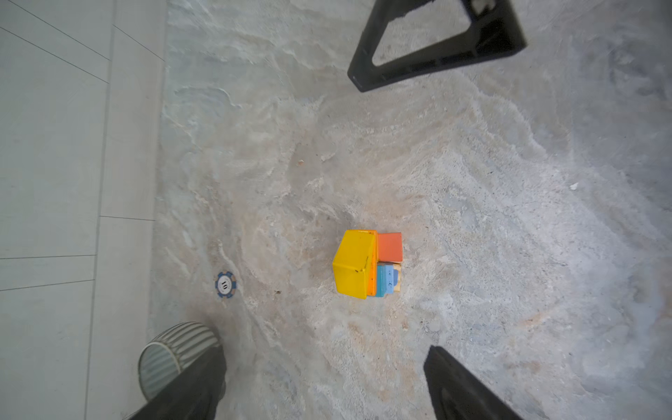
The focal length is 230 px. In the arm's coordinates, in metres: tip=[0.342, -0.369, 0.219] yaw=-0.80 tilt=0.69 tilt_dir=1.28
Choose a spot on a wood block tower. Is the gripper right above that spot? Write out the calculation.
Wood block tower: at (366, 263)
Going straight down, the gripper lands at: (379, 296)
Offset right in the image ≈ -0.008 m
Offset up in the image ≈ 0.031 m
Image right, in the arm's axes = (cos(yaw), sin(yaw)) = (cos(-0.80), sin(-0.80)) = (0.697, -0.717)
Image up, in the arm's axes = (-sin(yaw), cos(yaw)) = (0.717, 0.697)
Move = offset right · image right + offset up · image up = -0.008 · (0.697, -0.717) + 0.031 · (0.717, 0.697) = (0.017, 0.027) m
Target = tip + move = (0.342, -0.369) + (0.017, 0.027) = (0.359, -0.342) m
Distance to move = √(0.017² + 0.027²) = 0.032 m
Lined up (within 0.02 m)? 0.032 ≥ 0.02, so no
